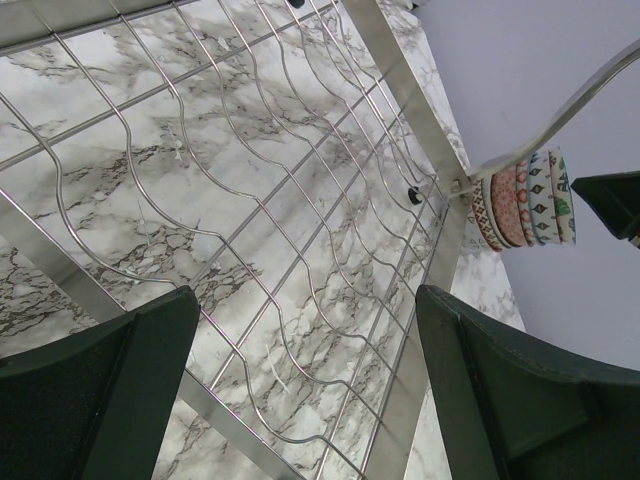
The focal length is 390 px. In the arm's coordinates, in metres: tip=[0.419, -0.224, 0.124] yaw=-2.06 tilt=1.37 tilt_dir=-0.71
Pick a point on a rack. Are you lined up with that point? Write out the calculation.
Rack: at (247, 179)
Spot straight below the gripper: (165, 331)
Offset right in the image ≈ 0.045 m
Offset up in the image ≈ 0.119 m
Image right, in the arm's axes = (cos(yaw), sin(yaw)) = (cos(-2.06), sin(-2.06)) = (-0.470, -0.883)
Image up, in the arm's axes = (-sin(yaw), cos(yaw)) = (0.883, -0.470)
Move = offset right · image right + offset up · image up = 0.045 · (-0.470, -0.883) + 0.119 · (0.883, -0.470) = (0.084, -0.096) m
Goal = tip + move = (0.419, -0.224) + (0.084, -0.096) = (0.503, -0.320) m
Length of the move = √(0.084² + (-0.096)²) = 0.128 m
Lined up (within 0.02 m)? 0.128 ≥ 0.02, so no
